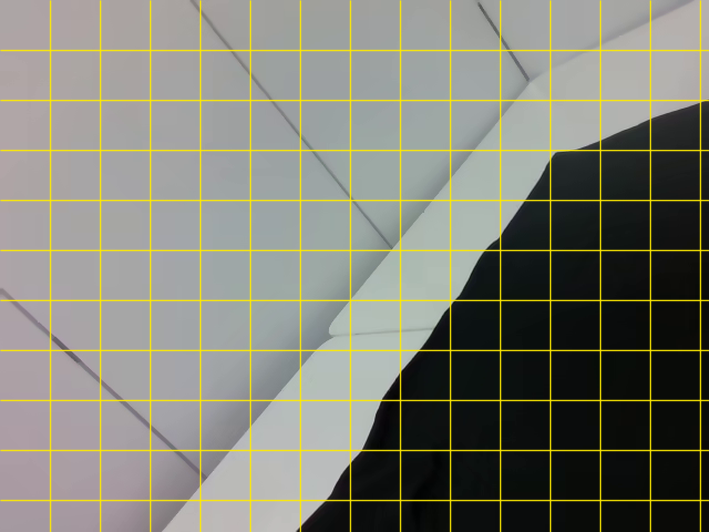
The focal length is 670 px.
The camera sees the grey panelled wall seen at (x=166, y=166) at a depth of 80 centimetres.
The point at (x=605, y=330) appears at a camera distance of 48 centimetres.
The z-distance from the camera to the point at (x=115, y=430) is 77 centimetres.
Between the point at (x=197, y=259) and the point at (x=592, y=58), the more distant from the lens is the point at (x=592, y=58).
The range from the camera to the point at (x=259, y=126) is 87 centimetres.
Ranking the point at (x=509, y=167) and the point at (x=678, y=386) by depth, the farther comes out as the point at (x=509, y=167).
